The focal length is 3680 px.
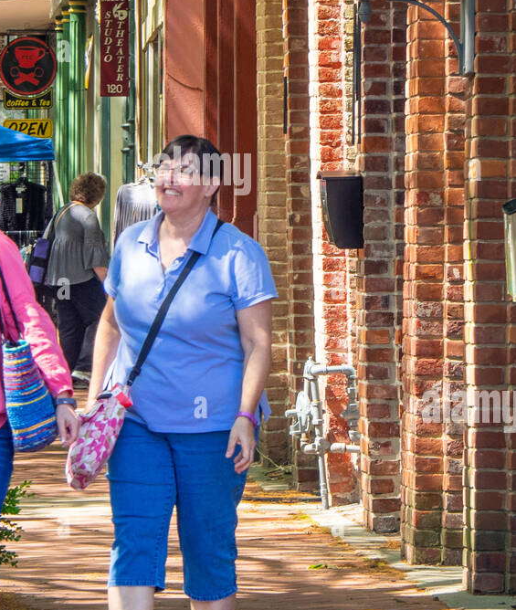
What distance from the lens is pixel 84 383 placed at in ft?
117

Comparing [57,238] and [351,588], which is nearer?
[351,588]

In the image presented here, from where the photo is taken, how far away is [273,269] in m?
27.1

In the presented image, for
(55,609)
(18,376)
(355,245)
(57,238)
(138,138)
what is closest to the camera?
(18,376)

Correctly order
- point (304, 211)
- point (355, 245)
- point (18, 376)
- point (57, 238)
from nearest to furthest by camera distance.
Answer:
point (18, 376)
point (355, 245)
point (304, 211)
point (57, 238)

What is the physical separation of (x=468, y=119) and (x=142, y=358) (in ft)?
15.9

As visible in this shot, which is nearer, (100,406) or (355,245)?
(100,406)

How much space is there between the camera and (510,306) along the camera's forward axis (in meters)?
16.6

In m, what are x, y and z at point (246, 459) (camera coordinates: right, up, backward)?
(-0.04, -0.51, -12.26)

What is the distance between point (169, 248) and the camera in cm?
1240

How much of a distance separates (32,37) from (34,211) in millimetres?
3173

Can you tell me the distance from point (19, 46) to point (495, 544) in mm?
49072

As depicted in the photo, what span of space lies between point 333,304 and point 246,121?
28.2ft

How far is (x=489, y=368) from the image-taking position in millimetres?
16550

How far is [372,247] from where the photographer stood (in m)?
20.4

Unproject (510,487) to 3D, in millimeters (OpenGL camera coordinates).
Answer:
(1129, -813, -16478)

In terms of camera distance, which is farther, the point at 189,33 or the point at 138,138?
the point at 138,138

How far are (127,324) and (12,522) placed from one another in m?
3.34

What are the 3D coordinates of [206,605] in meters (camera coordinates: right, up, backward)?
(-0.17, -1.00, -12.25)

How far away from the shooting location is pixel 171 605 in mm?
16148

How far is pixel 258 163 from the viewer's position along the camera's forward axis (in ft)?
88.8

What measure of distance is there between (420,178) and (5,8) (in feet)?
167

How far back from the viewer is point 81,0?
60.2m
